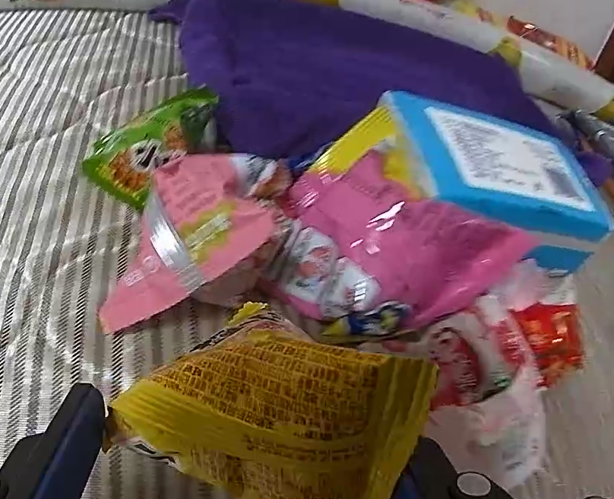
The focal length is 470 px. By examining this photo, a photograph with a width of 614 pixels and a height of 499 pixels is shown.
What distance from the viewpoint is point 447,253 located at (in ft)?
0.605

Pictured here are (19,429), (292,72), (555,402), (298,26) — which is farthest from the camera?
(298,26)

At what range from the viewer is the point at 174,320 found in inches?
7.43

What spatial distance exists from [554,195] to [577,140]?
0.315m

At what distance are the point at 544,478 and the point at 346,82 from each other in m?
0.325

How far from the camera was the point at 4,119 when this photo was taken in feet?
0.794

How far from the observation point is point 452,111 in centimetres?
27.0

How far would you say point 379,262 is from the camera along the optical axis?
0.174 meters

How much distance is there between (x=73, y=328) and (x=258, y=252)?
0.083m

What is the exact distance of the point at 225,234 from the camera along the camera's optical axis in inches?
6.17

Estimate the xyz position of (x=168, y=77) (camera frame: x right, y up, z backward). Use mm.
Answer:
(-99, 129, -319)

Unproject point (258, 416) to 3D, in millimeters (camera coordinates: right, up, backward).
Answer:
(-9, -33, -87)

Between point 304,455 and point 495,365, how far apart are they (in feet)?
0.462

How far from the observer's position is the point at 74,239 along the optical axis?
0.201m

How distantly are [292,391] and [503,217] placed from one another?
0.620 feet

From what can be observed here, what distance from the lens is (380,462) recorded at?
3.22 inches

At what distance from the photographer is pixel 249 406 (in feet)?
0.290

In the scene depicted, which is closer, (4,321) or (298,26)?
(4,321)

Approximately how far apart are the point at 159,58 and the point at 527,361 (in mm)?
327

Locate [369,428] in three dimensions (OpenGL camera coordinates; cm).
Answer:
(1.3, -3.3, -8.2)

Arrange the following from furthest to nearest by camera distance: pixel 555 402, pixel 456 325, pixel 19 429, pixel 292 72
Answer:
pixel 292 72 > pixel 555 402 > pixel 456 325 > pixel 19 429

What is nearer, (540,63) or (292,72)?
(292,72)
